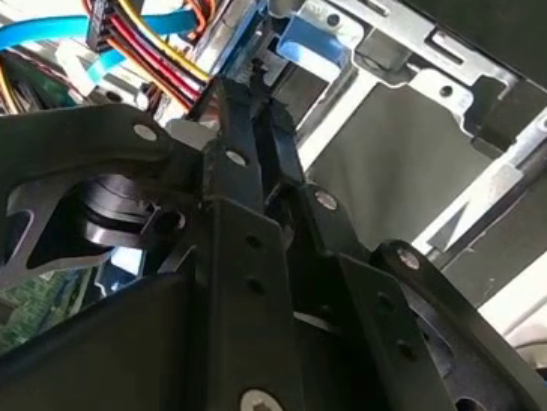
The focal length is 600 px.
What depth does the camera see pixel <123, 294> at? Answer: 3.1 inches
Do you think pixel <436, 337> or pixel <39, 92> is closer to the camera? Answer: Pixel <436, 337>
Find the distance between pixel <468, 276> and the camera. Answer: 6.9 inches
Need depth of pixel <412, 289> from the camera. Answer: 4.4 inches
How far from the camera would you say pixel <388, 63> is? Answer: 6.4 inches
